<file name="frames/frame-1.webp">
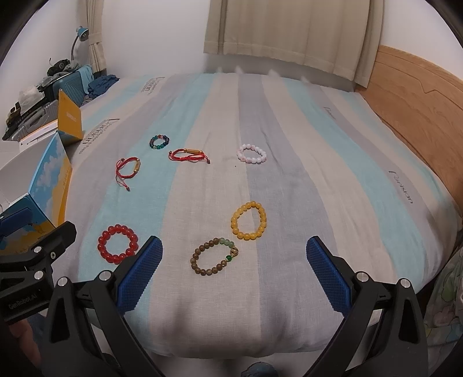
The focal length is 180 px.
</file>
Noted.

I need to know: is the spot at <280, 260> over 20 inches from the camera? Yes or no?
no
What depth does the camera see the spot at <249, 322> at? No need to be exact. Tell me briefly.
Around 7 inches.
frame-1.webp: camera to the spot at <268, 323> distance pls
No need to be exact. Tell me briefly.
The camera is 7 inches from the spot at <268, 323>.
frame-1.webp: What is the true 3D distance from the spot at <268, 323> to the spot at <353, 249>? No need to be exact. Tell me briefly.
Roughly 8 inches.
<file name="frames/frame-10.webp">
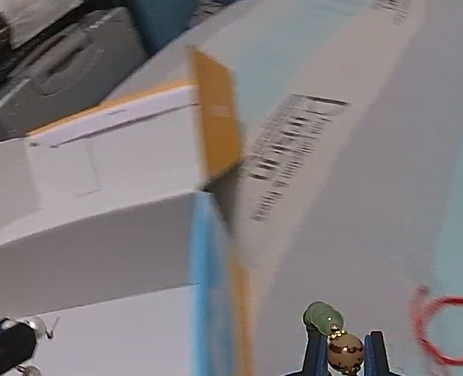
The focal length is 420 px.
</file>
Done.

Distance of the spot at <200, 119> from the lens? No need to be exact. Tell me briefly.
14 inches or so.
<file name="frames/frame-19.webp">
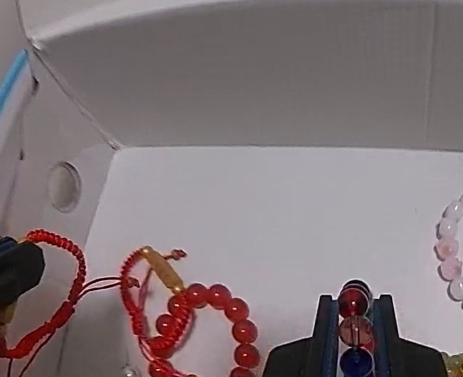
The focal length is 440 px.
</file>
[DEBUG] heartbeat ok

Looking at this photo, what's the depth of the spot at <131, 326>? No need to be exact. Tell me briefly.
It's about 11 inches away.
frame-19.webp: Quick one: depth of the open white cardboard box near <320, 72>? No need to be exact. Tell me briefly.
Close to 9 inches.
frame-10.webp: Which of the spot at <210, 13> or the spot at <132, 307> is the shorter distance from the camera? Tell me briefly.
Pretty sure it's the spot at <132, 307>.
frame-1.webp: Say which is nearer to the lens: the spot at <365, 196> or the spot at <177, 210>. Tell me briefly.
Closer: the spot at <177, 210>
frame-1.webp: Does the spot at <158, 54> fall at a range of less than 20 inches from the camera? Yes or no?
no
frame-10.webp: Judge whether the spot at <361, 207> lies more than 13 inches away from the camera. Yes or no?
yes
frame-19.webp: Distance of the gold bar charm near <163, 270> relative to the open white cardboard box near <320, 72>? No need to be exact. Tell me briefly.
Roughly 6 inches in a straight line.
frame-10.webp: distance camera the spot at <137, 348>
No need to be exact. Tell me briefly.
That's 16 inches.
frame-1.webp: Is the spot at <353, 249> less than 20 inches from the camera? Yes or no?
yes
